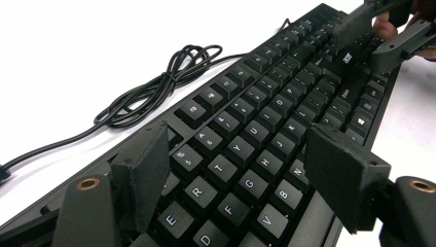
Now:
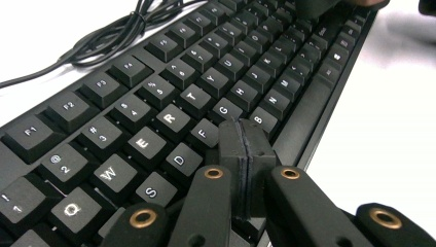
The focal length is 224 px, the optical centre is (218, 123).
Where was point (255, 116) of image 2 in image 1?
[280, 191]
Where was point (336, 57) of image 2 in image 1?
[360, 121]
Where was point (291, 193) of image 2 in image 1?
on the gripper
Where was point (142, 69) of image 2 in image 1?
[173, 137]
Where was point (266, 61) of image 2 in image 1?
[291, 128]
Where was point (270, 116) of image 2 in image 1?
[296, 191]
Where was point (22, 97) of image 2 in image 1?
[60, 157]
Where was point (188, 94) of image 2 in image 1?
[215, 165]
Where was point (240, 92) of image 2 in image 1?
[265, 162]
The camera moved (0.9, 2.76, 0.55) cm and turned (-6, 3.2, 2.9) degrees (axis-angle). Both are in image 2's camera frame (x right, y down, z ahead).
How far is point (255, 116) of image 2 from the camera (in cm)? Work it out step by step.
In image 1: (280, 191)
Lens distortion: small
Without the rotation = (280, 191) rotated by (6, -3.2, -2.9) degrees = (268, 163)
Disparity in y = 163 - 116 = 47 px
Pixels from centre = 163 - 123 = 40 px
Depth = (focal length * move down - pixels from centre * move ahead) / disparity = (224 * 2.76 - 40 * 0.55) / 47 = (618.24 - 22) / 47 = 596.24 / 47 = 12.7 cm
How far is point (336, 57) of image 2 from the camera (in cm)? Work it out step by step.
In image 1: (360, 121)
Lens distortion: small
Without the rotation = (360, 121) rotated by (6, -3.2, -2.9) degrees = (343, 91)
Disparity in y = 91 - 57 = 34 px
Pixels from centre = 91 - 123 = -32 px
Depth = (focal length * move down - pixels from centre * move ahead) / disparity = (224 * 2.76 - (-32) * 0.55) / 34 = (618.24 - (-17.6)) / 34 = 635.84 / 34 = 18.7 cm
